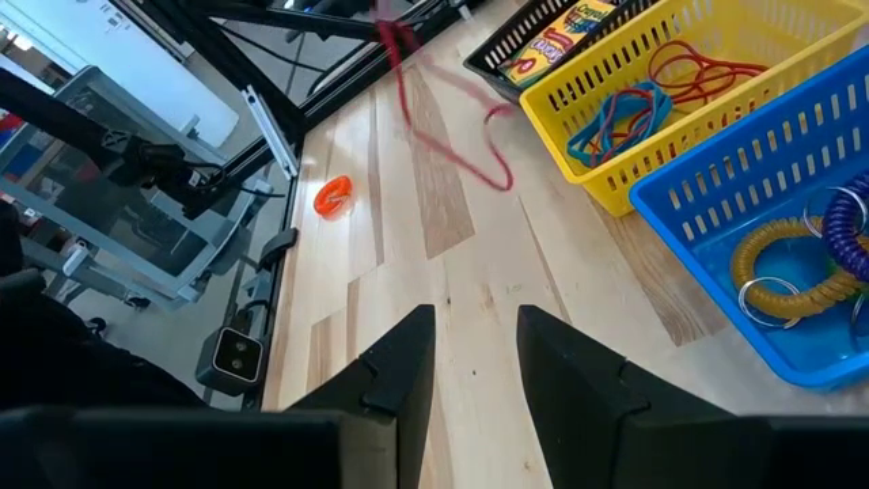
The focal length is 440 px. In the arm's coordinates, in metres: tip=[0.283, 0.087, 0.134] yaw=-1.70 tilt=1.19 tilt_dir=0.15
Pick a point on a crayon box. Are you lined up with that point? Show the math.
Crayon box: at (564, 31)
Spot straight below the gripper: (643, 471)
Offset right in the picture ~ 0.048 m, ignoring height (the point only appears left of the landing spot because of the viewpoint)
Offset up in the picture ~ 0.331 m
Picture right, in the arm's axes = (cos(yaw), sin(yaw)) = (cos(-1.70), sin(-1.70)) = (-0.129, -0.992)
Picture up, in the arm's axes = (-sin(yaw), cos(yaw)) = (0.992, -0.129)
Move = offset right * picture right + offset up * picture up = 0.048 * (-0.129, -0.992) + 0.331 * (0.992, -0.129) = (0.322, -0.090) m
Goal = tip + move = (0.283, 0.087) + (0.322, -0.090) = (0.605, -0.003) m
Length of the move = sqrt(0.322**2 + (-0.090)**2) = 0.334 m
Lined up (within 0.02 m)? 0.334 >= 0.02, so no
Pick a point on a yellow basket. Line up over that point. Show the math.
Yellow basket: at (679, 82)
Spot straight below the gripper: (643, 471)
Offset right in the picture ~ 0.101 m
Offset up in the picture ~ 0.235 m
Picture right, in the arm's axes = (cos(yaw), sin(yaw)) = (cos(-1.70), sin(-1.70)) = (-0.129, -0.992)
Picture up, in the arm's axes = (-sin(yaw), cos(yaw)) = (0.992, -0.129)
Move = offset right * picture right + offset up * picture up = 0.101 * (-0.129, -0.992) + 0.235 * (0.992, -0.129) = (0.220, -0.131) m
Goal = tip + move = (0.283, 0.087) + (0.220, -0.131) = (0.503, -0.044) m
Length of the move = sqrt(0.220**2 + (-0.131)**2) = 0.256 m
Already lined up (within 0.02 m)? 0.256 >= 0.02, so no
